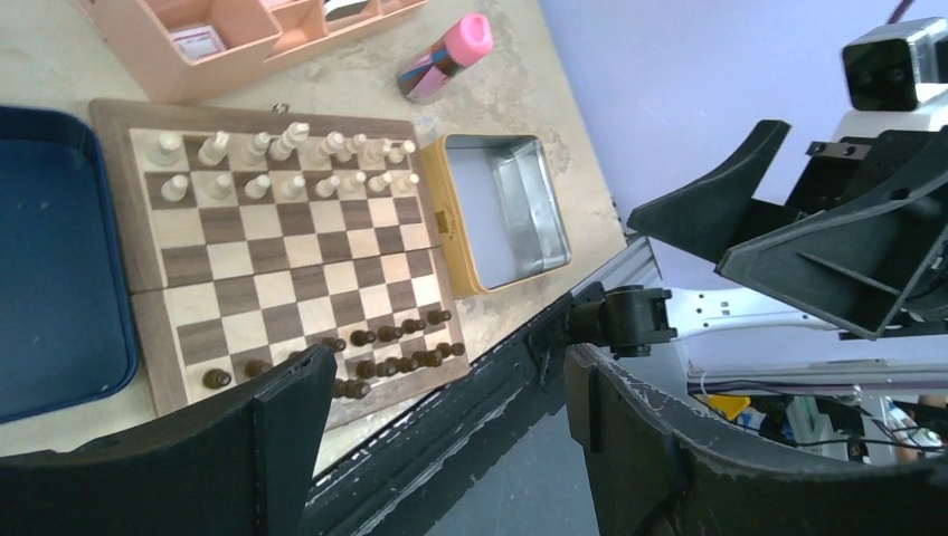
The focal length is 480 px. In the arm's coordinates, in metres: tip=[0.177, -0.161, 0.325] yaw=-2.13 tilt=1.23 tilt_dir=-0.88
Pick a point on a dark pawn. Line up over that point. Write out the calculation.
Dark pawn: at (215, 379)
Going straight down, the gripper lands at: (202, 387)
Error right in the image ≈ 0.000 m
Error up in the image ≈ 0.004 m
Image right, in the arm's axes = (cos(yaw), sin(yaw)) = (cos(-2.13), sin(-2.13)) = (-0.531, -0.848)
Image up, in the arm's axes = (-sin(yaw), cos(yaw)) = (0.848, -0.531)
Move = error right × image right + error up × image up = 0.000 × (-0.531, -0.848) + 0.004 × (0.848, -0.531) = (0.003, -0.002) m
New position = tip + move = (0.177, -0.161) + (0.003, -0.002) = (0.180, -0.163) m
Length of the move = √(0.003² + (-0.002)²) = 0.004 m
Lined up before moving (within 0.02 m)? 0.004 < 0.02, so yes
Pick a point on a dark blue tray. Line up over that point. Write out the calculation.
Dark blue tray: at (67, 328)
Going straight down, the gripper lands at: (202, 387)
Error right in the image ≈ -0.089 m
Error up in the image ≈ 0.036 m
Image right, in the arm's axes = (cos(yaw), sin(yaw)) = (cos(-2.13), sin(-2.13)) = (-0.531, -0.848)
Image up, in the arm's axes = (-sin(yaw), cos(yaw)) = (0.848, -0.531)
Move = error right × image right + error up × image up = -0.089 × (-0.531, -0.848) + 0.036 × (0.848, -0.531) = (0.078, 0.056) m
New position = tip + move = (0.177, -0.161) + (0.078, 0.056) = (0.255, -0.105) m
Length of the move = √(0.078² + 0.056²) = 0.096 m
Lined up before moving (within 0.02 m)? 0.096 ≥ 0.02, so no
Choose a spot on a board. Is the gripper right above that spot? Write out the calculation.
Board: at (265, 274)
Going straight down, the gripper lands at: (202, 387)
Error right in the image ≈ 0.028 m
Error up in the image ≈ 0.092 m
Image right, in the arm's axes = (cos(yaw), sin(yaw)) = (cos(-2.13), sin(-2.13)) = (-0.531, -0.848)
Image up, in the arm's axes = (-sin(yaw), cos(yaw)) = (0.848, -0.531)
Move = error right × image right + error up × image up = 0.028 × (-0.531, -0.848) + 0.092 × (0.848, -0.531) = (0.063, -0.073) m
New position = tip + move = (0.177, -0.161) + (0.063, -0.073) = (0.240, -0.234) m
Length of the move = √(0.063² + (-0.073)²) = 0.096 m
Lined up (within 0.02 m)? 0.096 ≥ 0.02, so no
